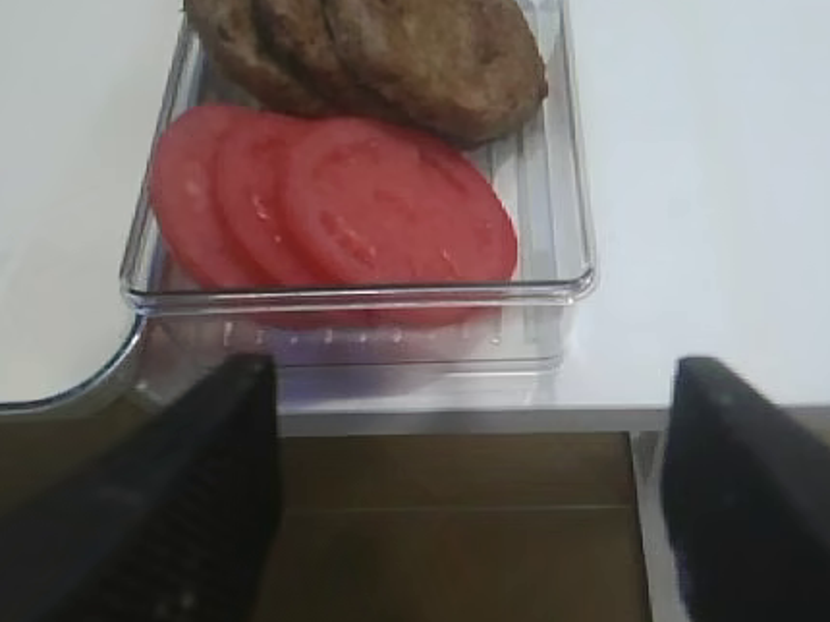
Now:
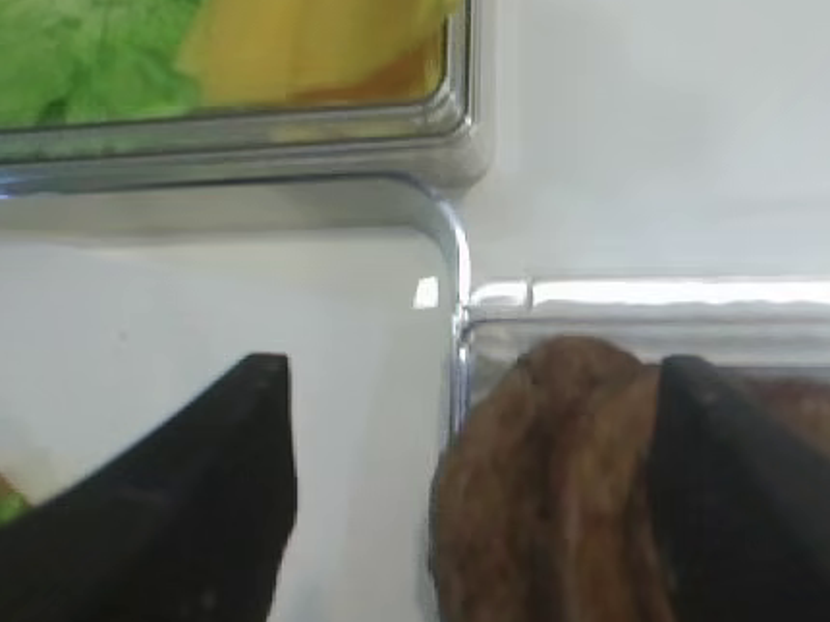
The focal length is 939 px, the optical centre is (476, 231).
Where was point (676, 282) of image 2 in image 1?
out of view
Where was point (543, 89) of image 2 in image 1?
out of view
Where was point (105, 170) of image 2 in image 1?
out of view
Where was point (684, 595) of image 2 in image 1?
on the gripper
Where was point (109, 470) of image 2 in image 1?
on the gripper
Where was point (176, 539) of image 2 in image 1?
on the gripper
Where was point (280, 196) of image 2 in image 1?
out of view
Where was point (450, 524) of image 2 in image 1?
out of view
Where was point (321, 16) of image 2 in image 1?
out of view
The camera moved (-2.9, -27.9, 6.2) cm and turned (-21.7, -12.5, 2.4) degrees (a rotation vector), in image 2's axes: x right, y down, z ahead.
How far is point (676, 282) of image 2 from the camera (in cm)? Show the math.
In image 1: out of view, so can't triangulate
Estimated depth ≈ 28.4 cm
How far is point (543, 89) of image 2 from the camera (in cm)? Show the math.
In image 1: out of view, so can't triangulate
Estimated depth ≈ 31.1 cm
